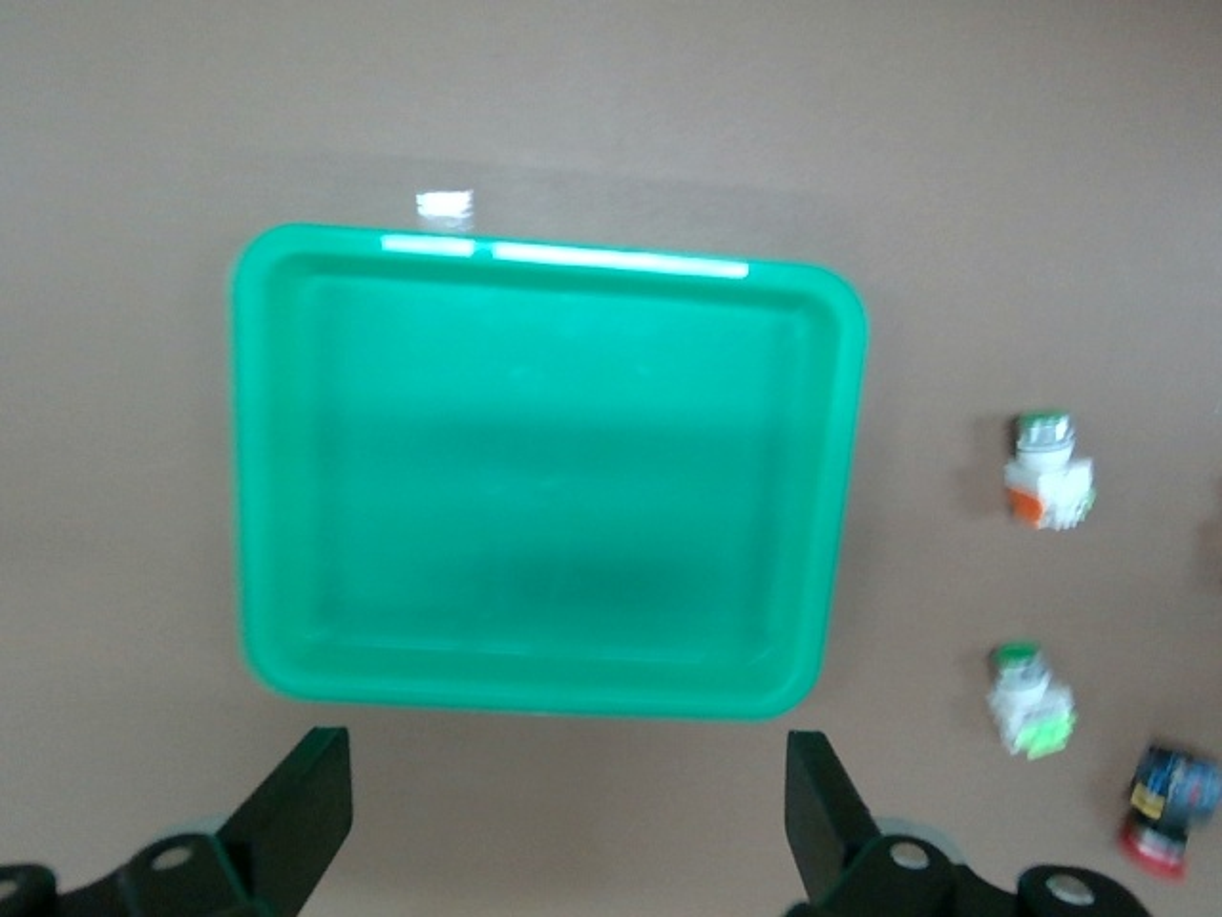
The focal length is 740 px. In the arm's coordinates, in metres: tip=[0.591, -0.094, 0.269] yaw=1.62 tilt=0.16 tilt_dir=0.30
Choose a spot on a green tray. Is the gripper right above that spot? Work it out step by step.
Green tray: pixel (545, 472)
Spot straight below the gripper: (580, 463)
Gap right in the image ~ -0.020 m
Gap up in the image ~ -0.005 m
Image right, in the arm's axes = (cos(yaw), sin(yaw)) = (cos(1.62), sin(1.62)) = (-0.049, 0.999)
Image up, in the arm's axes = (-sin(yaw), cos(yaw)) = (-0.999, -0.049)
Move = gap right * image right + gap up * image up = -0.020 * (-0.049, 0.999) + (-0.005) * (-0.999, -0.049) = (0.006, -0.020) m
Target = tip + move = (0.591, -0.094) + (0.006, -0.020) = (0.597, -0.114) m
Distance to move = sqrt(0.006**2 + (-0.020)**2) = 0.021 m
Lined up (within 0.02 m)? 0.021 >= 0.02, so no
